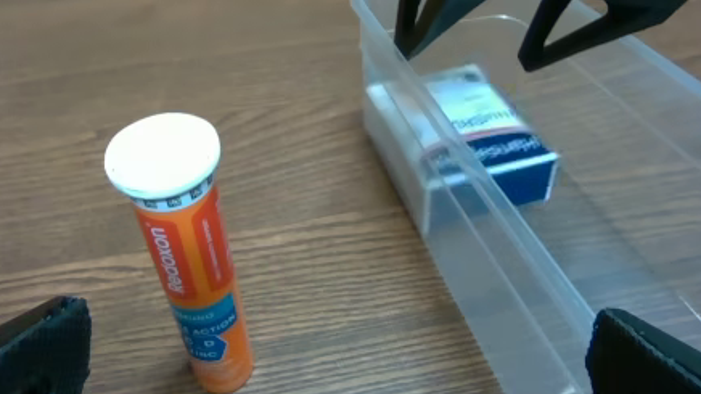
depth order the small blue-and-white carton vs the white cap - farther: The small blue-and-white carton
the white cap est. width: 0.033 meters
